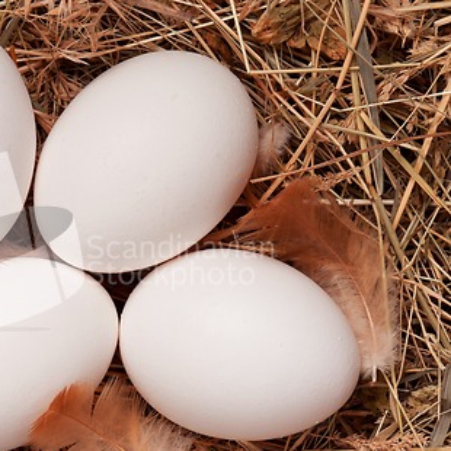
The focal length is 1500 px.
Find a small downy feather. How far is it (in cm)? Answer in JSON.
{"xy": [332, 262], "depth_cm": 36.1}
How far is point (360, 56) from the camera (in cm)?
35.9
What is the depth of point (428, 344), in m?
0.364
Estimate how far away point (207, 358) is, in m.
0.341
